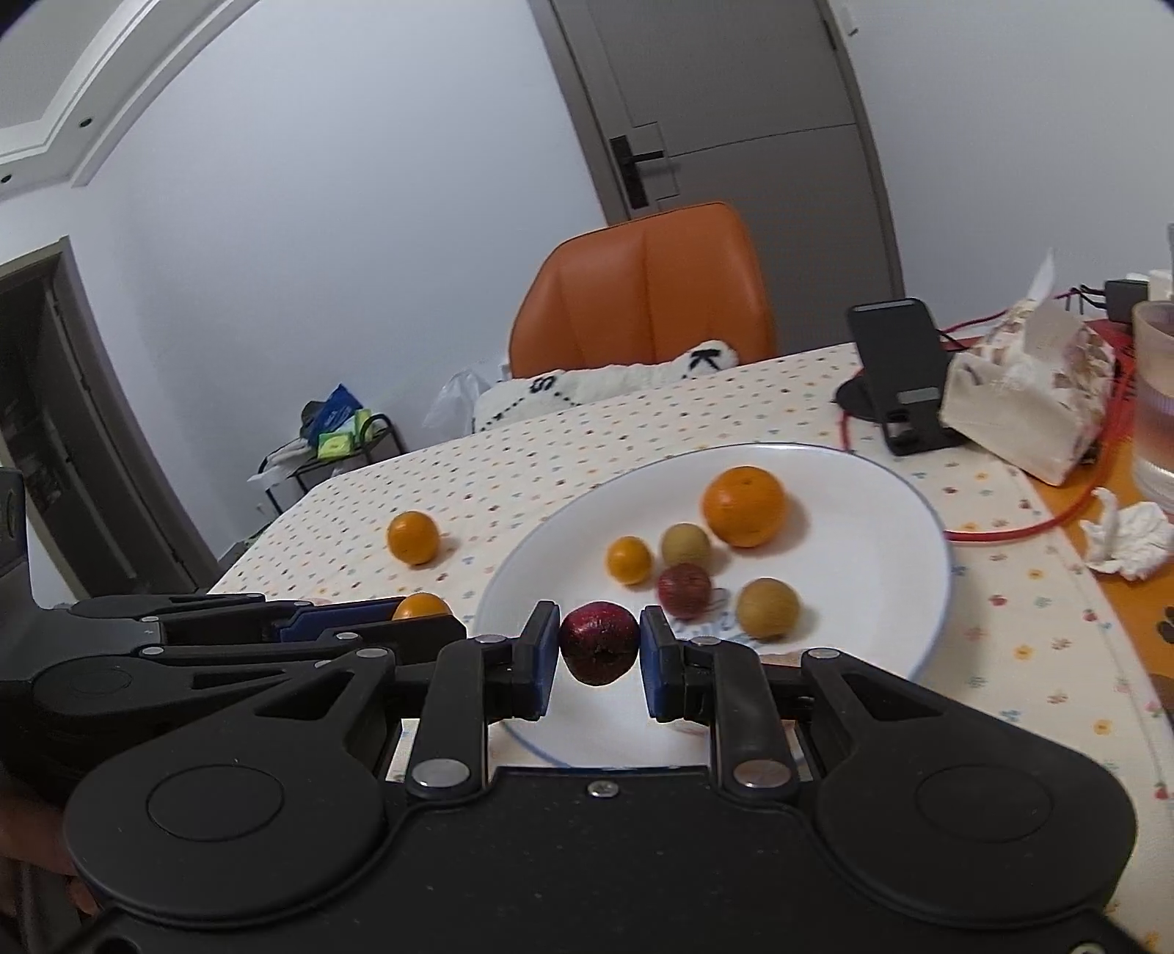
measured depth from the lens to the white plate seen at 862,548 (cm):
23
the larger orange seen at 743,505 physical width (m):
0.04
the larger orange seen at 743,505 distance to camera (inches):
10
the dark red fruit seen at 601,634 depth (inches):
5
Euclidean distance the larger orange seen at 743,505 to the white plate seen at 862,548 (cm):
6
